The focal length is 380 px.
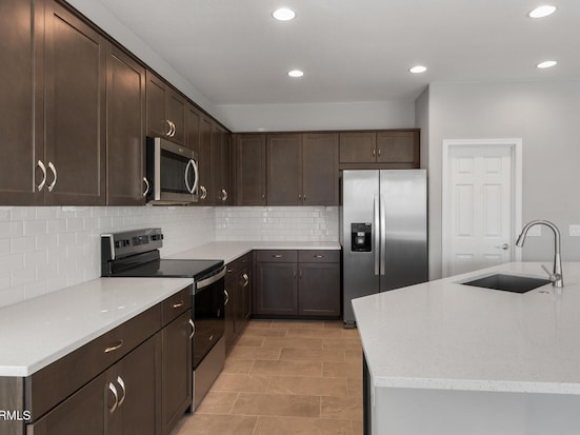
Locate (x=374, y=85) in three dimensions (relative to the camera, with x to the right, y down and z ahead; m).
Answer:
(0.90, -1.41, 4.07)

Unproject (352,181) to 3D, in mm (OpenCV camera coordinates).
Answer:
(670, -386, 4101)

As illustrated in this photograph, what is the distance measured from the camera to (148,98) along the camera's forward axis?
2526 mm

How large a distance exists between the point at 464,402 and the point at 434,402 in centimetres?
10

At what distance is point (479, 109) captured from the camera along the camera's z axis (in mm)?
3917

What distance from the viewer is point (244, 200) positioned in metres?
4.69

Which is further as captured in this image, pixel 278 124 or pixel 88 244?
pixel 278 124

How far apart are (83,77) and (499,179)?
384cm

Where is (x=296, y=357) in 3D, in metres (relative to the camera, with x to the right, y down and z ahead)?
(0.06, 1.25, 3.41)

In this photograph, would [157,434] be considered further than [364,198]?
No

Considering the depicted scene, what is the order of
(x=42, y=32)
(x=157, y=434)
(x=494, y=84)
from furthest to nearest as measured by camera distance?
(x=494, y=84), (x=157, y=434), (x=42, y=32)

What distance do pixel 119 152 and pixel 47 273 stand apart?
2.48 feet

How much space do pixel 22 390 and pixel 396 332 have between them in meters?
1.24

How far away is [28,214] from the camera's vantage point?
6.43ft

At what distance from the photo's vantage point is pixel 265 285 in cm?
439

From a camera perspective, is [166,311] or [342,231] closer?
[166,311]

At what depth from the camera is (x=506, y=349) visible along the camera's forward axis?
49.1 inches

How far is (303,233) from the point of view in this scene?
4.93m

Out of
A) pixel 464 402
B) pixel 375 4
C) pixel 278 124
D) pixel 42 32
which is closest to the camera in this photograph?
pixel 464 402

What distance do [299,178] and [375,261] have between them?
133 centimetres

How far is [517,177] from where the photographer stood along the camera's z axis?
388 centimetres

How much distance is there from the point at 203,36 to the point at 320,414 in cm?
279

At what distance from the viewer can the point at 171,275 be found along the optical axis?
244 centimetres
